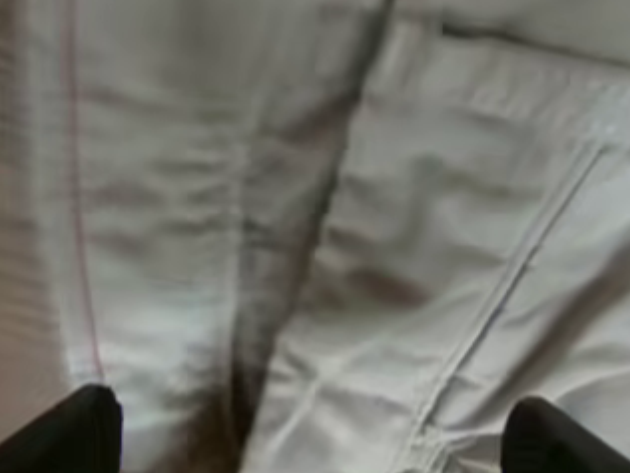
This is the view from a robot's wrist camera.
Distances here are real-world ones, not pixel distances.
Query: The spot at (343, 468) to the spot at (449, 110), how far? Round it. Tell me briefly.
Result: The distance is about 11 cm.
Query: Looking from the camera, how much further away is the spot at (242, 314) than the spot at (449, 110)? Round it. Tell me briefly.
Result: Around 4 cm, I think.
Query: Work out how far the spot at (242, 314) is from the spot at (208, 326). Round it. Tell me briefly.
Result: They're about 1 cm apart.
Query: How far apart, point to point, are the spot at (162, 256) and the spot at (407, 350)? Round it. Tell me briefly.
Result: 6 cm or so.
Query: The spot at (38, 422) or the spot at (208, 326), which one's closer? Tell me briefly.
Result: The spot at (38, 422) is the nearer one.
Query: Tell me which of the spot at (407, 350) and the spot at (343, 468) sits nearer to the lens. Tell me briefly.
Result: The spot at (407, 350), it seems.
